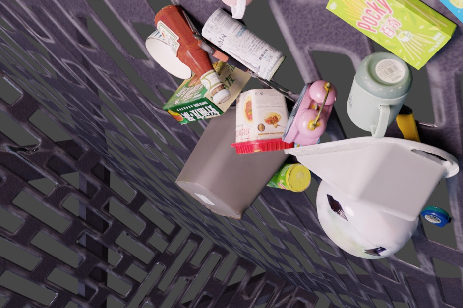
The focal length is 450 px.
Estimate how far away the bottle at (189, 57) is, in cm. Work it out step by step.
Edge pixels: (166, 6), (217, 104)
Real size ≈ 20.8 cm
Size in pixels = sqrt((217 - 166)^2 + (104 - 6)^2) = 110 px
Depth = focal length * real size / size in pixels = 450 * 20.8 / 110 = 85.1 cm
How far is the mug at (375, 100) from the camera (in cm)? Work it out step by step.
Edge pixels: (395, 55), (359, 127)
Real size ≈ 12.0 cm
Size in pixels = sqrt((395 - 359)^2 + (127 - 55)^2) = 80 px
Depth = focal length * real size / size in pixels = 450 * 12.0 / 80 = 67.5 cm
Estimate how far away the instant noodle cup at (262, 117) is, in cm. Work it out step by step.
Edge pixels: (261, 88), (261, 151)
Real size ≈ 12.8 cm
Size in pixels = 151 - 88 = 63 px
Depth = focal length * real size / size in pixels = 450 * 12.8 / 63 = 91.4 cm
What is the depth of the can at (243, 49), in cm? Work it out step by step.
Edge pixels: (207, 19), (277, 69)
Real size ≈ 15.3 cm
Size in pixels = sqrt((277 - 207)^2 + (69 - 19)^2) = 86 px
Depth = focal length * real size / size in pixels = 450 * 15.3 / 86 = 80.1 cm
